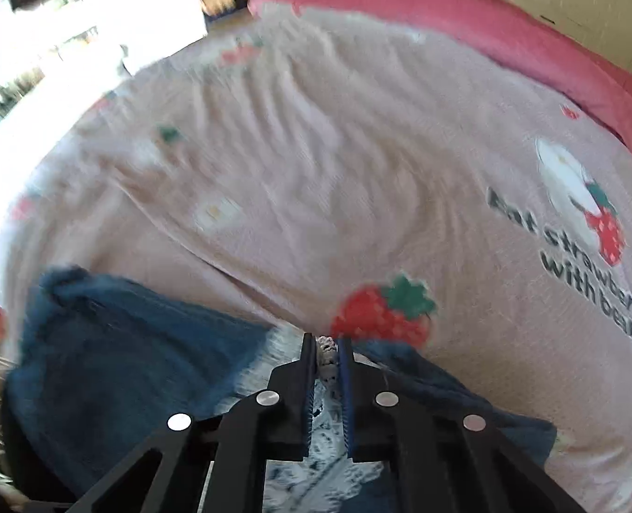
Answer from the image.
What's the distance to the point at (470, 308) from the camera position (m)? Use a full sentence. The range from the camera to the point at (470, 308) is 0.164 m.
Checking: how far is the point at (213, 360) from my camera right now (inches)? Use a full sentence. From where the picture was taken, the point at (213, 360) is about 5.7 in away.
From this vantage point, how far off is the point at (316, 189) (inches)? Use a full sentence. From the viewpoint of this photo, the point at (316, 189) is 8.7 in away.
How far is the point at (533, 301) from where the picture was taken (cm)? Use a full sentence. The estimated depth of the point at (533, 301) from the camera is 15.9 cm.
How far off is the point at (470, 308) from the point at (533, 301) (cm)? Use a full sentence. distance from the point at (533, 301) to the point at (470, 308) is roughly 5.6 cm
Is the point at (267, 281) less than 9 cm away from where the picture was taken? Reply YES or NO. NO.
